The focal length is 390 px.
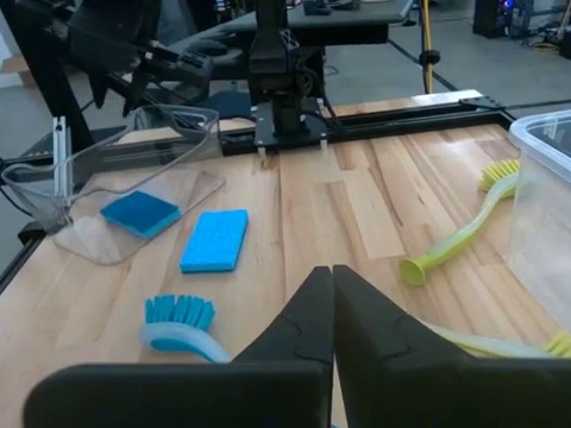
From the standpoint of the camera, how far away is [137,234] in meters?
0.508

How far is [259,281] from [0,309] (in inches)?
11.54

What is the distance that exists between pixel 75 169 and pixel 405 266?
0.546 metres

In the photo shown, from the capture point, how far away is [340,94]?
3.294m

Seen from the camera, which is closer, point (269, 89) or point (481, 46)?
point (269, 89)

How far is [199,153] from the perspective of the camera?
1.787ft

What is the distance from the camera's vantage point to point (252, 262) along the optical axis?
1.456 feet

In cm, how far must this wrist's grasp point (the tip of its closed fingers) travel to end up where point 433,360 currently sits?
5.3

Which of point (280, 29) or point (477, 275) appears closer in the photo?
point (477, 275)

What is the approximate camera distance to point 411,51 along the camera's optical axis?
408.9cm

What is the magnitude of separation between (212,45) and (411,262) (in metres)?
0.945

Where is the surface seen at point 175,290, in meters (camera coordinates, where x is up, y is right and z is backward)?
(-0.083, -0.119, -0.421)

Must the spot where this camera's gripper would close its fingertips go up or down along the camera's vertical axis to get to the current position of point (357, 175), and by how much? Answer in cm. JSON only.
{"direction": "up", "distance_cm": 7.7}

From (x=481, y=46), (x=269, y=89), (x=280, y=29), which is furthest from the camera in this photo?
(x=481, y=46)

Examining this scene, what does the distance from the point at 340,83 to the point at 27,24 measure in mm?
3218

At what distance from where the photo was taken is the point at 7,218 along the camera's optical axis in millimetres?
2344

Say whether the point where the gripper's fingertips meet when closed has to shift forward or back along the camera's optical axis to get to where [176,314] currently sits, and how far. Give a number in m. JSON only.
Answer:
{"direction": "forward", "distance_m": 0.244}

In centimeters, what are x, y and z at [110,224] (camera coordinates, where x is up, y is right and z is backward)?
(-1.4, -24.7, -54.7)

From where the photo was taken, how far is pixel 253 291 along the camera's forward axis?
0.404 meters

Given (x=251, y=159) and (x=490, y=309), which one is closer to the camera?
(x=490, y=309)

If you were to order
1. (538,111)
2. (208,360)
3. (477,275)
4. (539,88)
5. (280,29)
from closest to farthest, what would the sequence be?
(208,360)
(477,275)
(280,29)
(538,111)
(539,88)

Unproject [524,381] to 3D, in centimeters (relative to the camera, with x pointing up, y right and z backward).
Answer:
(-1.5, 2.2, -3.4)

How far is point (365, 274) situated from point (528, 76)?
3698 mm

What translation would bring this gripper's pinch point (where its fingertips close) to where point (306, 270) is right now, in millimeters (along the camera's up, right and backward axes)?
(-43, 10, -312)

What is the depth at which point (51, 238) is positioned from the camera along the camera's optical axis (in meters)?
0.538

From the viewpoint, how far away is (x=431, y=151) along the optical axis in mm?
610

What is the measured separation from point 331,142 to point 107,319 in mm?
451
